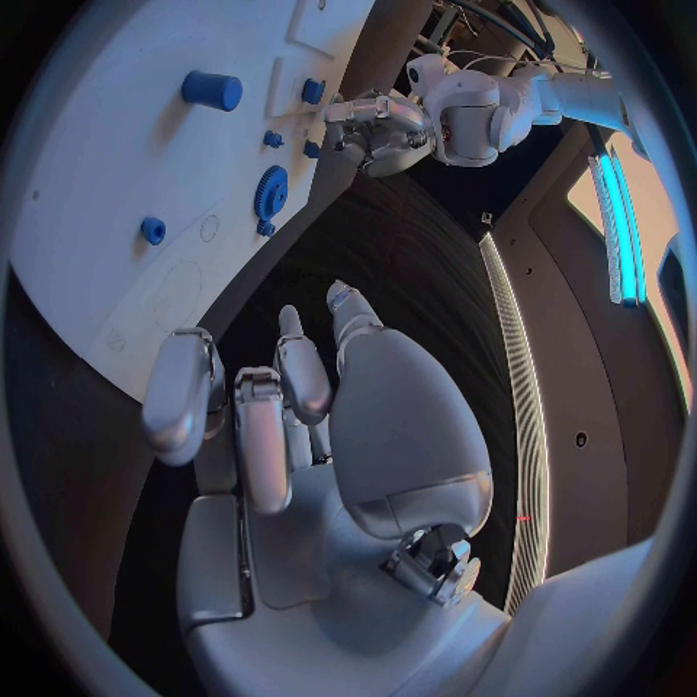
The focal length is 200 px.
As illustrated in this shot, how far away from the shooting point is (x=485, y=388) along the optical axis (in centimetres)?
100.4

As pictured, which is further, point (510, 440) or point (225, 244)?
point (510, 440)

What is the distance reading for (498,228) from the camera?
202.6cm

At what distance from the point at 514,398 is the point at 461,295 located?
750 mm

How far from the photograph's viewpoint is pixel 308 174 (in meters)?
0.296

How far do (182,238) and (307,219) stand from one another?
1.170ft

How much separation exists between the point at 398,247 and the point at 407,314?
467 mm

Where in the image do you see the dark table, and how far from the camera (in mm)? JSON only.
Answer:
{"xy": [349, 247], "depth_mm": 1005}

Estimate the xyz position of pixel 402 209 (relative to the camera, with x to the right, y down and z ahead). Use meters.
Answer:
(0.532, -0.990, 1.526)

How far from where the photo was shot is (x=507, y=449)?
88.3 cm

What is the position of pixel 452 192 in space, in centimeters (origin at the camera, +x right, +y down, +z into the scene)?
(143.9, -165.0, 202.5)

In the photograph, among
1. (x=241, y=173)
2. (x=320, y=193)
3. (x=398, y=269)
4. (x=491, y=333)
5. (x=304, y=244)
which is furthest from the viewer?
(x=491, y=333)

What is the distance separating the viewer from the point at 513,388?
1.127 metres

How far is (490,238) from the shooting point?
208.4 centimetres

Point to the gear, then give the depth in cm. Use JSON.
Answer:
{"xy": [270, 190], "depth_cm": 19.9}

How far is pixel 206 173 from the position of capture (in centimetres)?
10.5

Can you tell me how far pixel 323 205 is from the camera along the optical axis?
0.481 meters

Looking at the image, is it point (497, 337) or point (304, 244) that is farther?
point (497, 337)

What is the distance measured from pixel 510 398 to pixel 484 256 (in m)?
1.715
